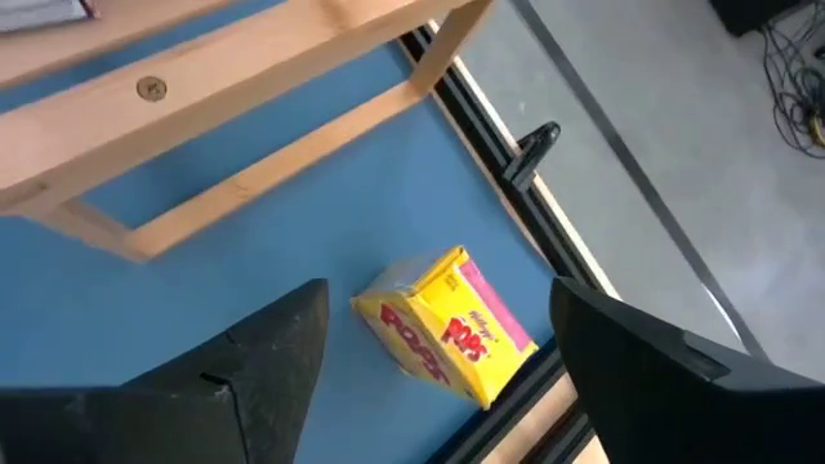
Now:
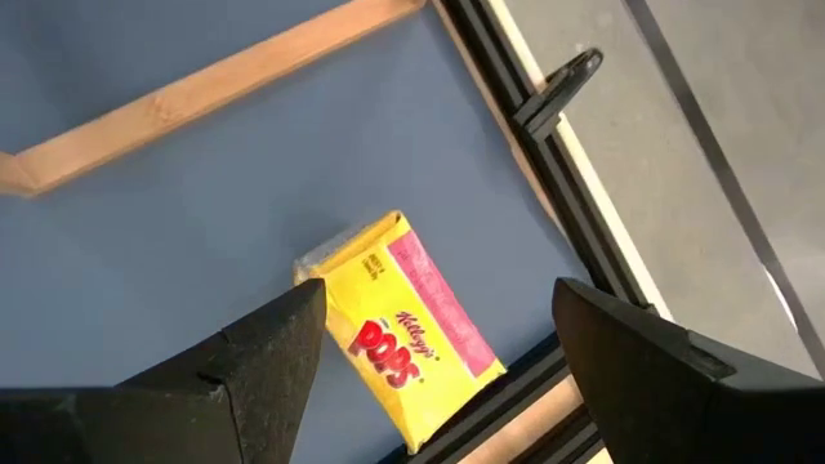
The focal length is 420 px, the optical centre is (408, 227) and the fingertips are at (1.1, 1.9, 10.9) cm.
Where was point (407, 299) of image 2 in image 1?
[475, 302]
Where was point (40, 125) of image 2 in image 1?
[153, 206]
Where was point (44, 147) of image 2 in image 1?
[157, 221]
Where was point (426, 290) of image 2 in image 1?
[484, 296]
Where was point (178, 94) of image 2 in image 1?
[252, 175]
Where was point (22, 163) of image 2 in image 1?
[141, 234]
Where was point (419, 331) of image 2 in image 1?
[484, 323]
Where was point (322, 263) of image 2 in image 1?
[417, 283]
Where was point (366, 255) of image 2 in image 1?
[446, 275]
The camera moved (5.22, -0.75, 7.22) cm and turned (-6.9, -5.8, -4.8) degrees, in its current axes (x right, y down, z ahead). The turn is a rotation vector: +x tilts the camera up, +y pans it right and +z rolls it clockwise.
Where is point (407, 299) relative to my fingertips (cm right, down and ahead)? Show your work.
Match in image 1: (475, 302)
Lens distortion: small
Without the rotation = (475, 302) rotated by (6.9, 5.8, 4.8) degrees = (514, 259)
Shift in x = 514 - 407 = 107 px
Pixels from centre = 514 - 408 = 106 px
Depth = (focal length · move right - pixels from centre · move ahead) / shift = (420 · 5.22 - 106 · 7.22) / 107 = (2192.4 - 765.32) / 107 = 1427.08 / 107 = 13.3 cm
Right of the camera = (x - centre x) · depth / focal length = (407 - 408) · 13.3 / 420 = 0.0 cm
Down from the camera = (y - centre y) · depth / focal length = (299 - 227) · 13.3 / 420 = 2.3 cm
From the fingertips = (right, down, depth) - fingertips = (0.0, 2.3, 13.3) - (1.1, 1.9, 10.9) = (-1.1, 0.4, 2.4) cm
Between the fingers? no
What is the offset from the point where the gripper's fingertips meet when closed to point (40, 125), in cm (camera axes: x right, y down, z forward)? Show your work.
Match in image 1: (153, 206)
Lens distortion: small
Without the rotation = (153, 206) rotated by (6.9, 5.8, 4.8) degrees = (209, 138)
Shift in x = 209 - 40 = 169 px
Pixels from centre = 209 - 408 = -199 px
Depth = (focal length · move right - pixels from centre · move ahead) / shift = (420 · 5.22 - (-199) · 7.22) / 169 = (2192.4 - (-1436.78)) / 169 = 3629.18 / 169 = 21.5 cm
Right of the camera ≈ -19.1 cm
Down from the camera ≈ -5.3 cm
From the fingertips = (right, down, depth) - fingertips = (-19.1, -5.3, 21.5) - (1.1, 1.9, 10.9) = (-20.2, -7.2, 10.6) cm
Between the fingers? no
